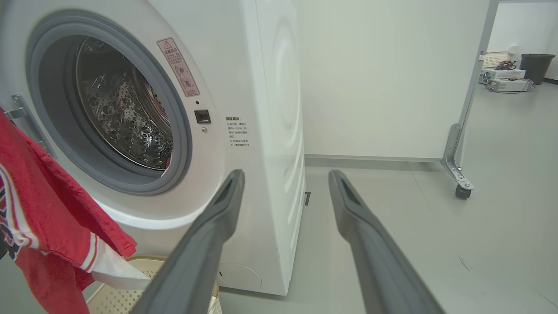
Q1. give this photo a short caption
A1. robot gripper beside an open washing machine

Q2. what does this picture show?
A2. it shows a gripper's two fingers in front of an open white front-loading washer, with red and white fabric hanging off to the left.

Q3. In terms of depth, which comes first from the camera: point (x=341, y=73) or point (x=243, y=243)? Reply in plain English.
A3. From the camera's viewpoint, the closer of point (x=341, y=73) and point (x=243, y=243) is point (x=243, y=243).

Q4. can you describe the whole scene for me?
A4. a white front-loading washing machine stands on a pale grey floor with its drum open, and a red and white piece of fabric hangs at the left above a cream-coloured basket with holes in it. two dark gripper fingers reach in from the bottom of the view. behind them there's a plain white panel, a metal frame on a caster wheel, and some items on the floor in the far background.

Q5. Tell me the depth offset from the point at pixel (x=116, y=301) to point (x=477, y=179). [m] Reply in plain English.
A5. The distance from the camera to point (x=477, y=179) exceeds that to the point at pixel (x=116, y=301) by 0.40 m.

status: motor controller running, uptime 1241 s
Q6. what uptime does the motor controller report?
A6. the motor controller reports an uptime of 1241 s.

